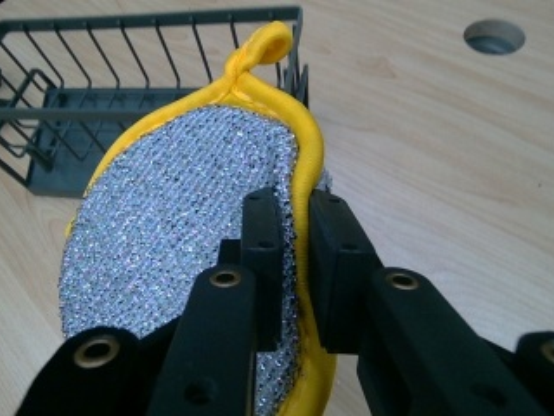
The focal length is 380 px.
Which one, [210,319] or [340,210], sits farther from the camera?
[340,210]

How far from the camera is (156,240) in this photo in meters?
0.109

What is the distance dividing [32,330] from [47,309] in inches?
0.65

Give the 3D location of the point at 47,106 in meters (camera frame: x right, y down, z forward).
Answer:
(-0.195, -0.086, 0.309)

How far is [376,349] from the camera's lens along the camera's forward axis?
0.073 metres

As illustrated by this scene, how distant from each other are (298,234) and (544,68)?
1.093ft

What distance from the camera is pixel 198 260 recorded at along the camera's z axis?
103mm

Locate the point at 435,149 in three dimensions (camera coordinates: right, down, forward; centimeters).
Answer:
(12.1, -4.4, 29.3)

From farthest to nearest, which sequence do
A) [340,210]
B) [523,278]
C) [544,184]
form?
[544,184], [523,278], [340,210]

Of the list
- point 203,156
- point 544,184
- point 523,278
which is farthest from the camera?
point 544,184

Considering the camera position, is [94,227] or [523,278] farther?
[523,278]

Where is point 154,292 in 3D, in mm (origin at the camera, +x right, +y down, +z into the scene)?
(-34, 23, 103)

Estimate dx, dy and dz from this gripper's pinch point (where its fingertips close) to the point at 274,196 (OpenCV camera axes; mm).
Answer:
(-5, -9, -10)

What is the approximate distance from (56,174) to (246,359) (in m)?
0.312

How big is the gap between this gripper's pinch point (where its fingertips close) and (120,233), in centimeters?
5.2

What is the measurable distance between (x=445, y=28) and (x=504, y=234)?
21.3 centimetres

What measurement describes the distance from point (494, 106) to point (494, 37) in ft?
0.327

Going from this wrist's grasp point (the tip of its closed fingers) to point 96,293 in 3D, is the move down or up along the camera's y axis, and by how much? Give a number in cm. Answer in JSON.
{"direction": "down", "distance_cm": 1.9}

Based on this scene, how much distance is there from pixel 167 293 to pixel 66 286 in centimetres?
3.9

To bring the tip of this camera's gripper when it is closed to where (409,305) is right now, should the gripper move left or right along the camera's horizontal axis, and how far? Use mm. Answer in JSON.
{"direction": "right", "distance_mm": 19}

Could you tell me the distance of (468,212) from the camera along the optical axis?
265 millimetres

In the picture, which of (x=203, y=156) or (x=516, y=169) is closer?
(x=203, y=156)

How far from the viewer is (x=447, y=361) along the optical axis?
54 mm

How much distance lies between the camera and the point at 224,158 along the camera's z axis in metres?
0.115

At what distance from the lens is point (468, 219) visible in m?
0.263

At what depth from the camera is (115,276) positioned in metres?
0.109

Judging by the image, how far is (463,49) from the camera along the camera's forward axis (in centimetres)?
34.2
